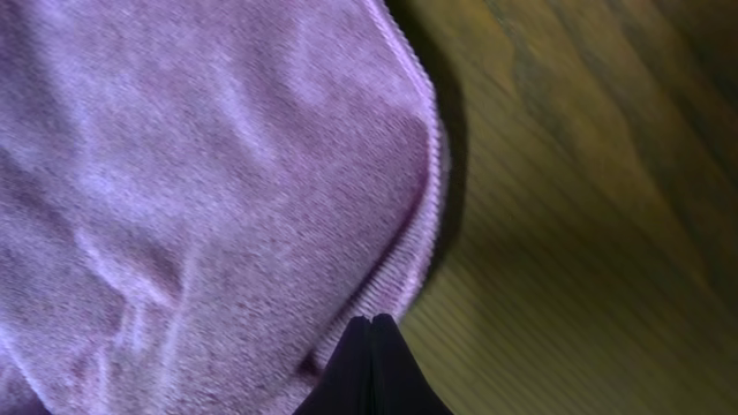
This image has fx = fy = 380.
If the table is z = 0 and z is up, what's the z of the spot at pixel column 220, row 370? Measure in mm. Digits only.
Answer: 15
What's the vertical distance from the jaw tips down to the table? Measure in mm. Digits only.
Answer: 46
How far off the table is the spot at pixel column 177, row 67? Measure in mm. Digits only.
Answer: 0
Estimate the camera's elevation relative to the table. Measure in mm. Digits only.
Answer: 133
